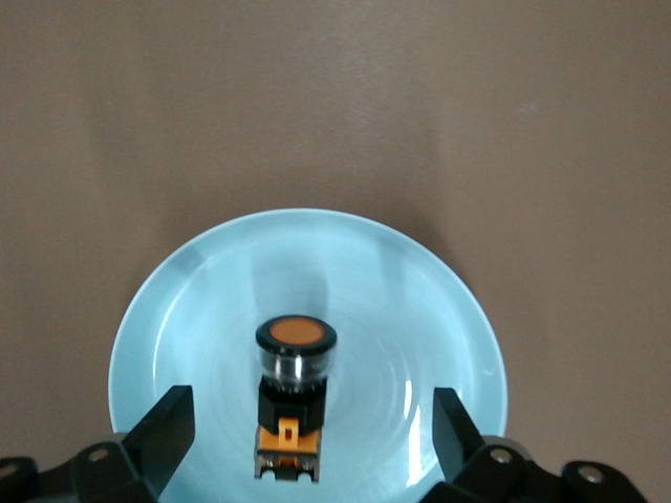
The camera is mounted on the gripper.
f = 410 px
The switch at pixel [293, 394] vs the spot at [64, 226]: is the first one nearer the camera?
yes

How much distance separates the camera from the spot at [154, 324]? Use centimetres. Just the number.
19.6

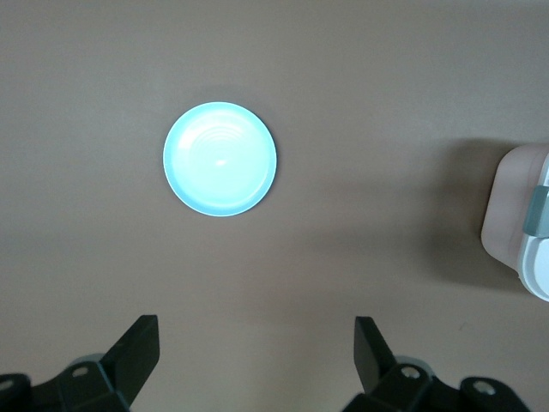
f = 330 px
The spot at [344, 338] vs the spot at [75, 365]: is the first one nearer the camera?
no

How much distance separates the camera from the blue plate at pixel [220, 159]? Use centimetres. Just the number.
55.6

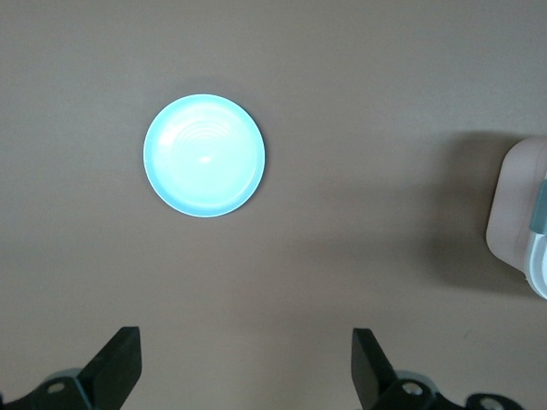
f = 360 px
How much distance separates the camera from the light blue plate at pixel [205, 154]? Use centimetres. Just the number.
55.9

